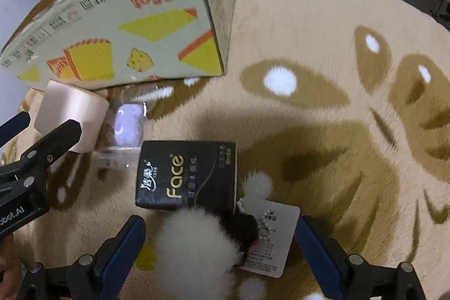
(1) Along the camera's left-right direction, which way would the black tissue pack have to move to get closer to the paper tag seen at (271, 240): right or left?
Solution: Right.
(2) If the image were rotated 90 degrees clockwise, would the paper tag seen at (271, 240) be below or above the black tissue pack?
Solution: Below.
